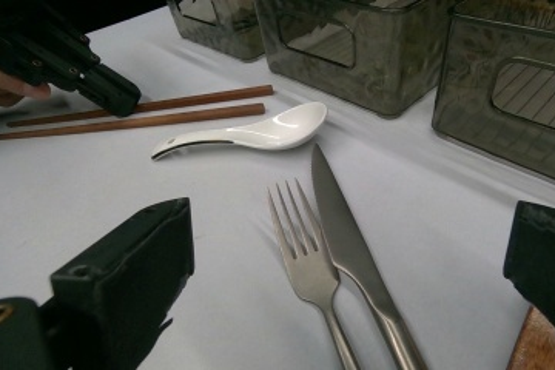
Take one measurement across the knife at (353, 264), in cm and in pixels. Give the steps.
Actual size ≈ 1.5 cm
Opposite edges: (342, 270), (370, 257)
Size in pixels = √((370 - 342)² + (270 - 257)²) = 31 px
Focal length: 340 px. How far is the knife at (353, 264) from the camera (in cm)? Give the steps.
Depth = focal length × actual size / size in pixels = 340 × 1.5 / 31 = 16.5 cm
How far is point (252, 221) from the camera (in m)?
0.19
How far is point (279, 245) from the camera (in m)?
0.18
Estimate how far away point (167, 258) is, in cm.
7.2
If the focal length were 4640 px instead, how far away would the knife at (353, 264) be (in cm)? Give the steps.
Depth = focal length × actual size / size in pixels = 4640 × 1.5 / 31 = 224.5 cm
